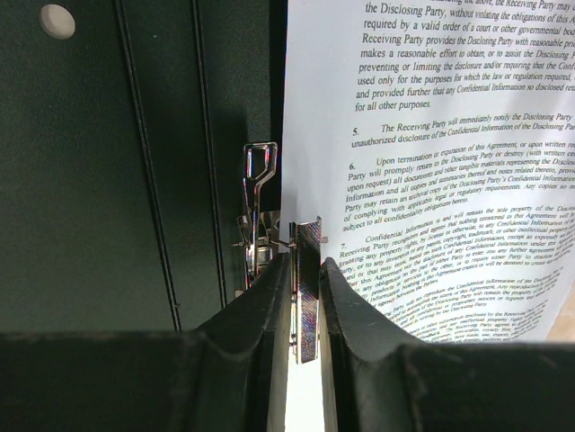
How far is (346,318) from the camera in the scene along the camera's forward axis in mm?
87

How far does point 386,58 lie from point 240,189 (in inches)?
2.64

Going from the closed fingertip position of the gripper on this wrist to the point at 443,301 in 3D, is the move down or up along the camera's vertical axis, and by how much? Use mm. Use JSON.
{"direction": "down", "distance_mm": 29}

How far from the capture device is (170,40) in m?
0.109

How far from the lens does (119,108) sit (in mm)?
113

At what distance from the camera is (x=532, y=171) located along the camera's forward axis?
0.183m

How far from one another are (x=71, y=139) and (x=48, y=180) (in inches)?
0.58

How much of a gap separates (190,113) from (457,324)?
199 millimetres

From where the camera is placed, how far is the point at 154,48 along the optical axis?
109 mm

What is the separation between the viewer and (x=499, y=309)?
0.234m

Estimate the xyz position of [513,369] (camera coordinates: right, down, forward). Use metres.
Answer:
(0.019, 0.013, 0.031)

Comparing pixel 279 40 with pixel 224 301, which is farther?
pixel 224 301

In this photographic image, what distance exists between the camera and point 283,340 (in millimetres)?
104

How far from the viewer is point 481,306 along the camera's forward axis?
0.227 m

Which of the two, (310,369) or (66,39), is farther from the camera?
(310,369)

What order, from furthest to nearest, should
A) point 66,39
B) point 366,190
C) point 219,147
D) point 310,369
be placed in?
point 310,369 > point 366,190 > point 219,147 > point 66,39

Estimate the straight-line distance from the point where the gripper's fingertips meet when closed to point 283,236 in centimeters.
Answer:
1.4

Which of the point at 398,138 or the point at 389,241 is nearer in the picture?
the point at 398,138

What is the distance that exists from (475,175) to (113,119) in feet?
0.488

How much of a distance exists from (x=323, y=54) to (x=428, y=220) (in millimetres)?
93

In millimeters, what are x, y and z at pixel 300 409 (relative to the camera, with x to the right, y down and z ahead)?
(7, 104, 209)

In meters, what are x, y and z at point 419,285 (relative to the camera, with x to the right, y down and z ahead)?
(0.068, 0.036, 0.198)

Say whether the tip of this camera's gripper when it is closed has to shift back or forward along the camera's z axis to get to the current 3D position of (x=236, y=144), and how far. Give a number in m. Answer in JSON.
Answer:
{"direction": "back", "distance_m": 0.019}

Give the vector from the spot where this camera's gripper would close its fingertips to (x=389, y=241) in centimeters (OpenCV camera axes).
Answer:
(4.0, -0.8, 2.3)

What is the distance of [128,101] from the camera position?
4.46 inches

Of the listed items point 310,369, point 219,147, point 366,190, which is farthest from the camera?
point 310,369

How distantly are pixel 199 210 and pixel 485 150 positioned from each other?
125 mm
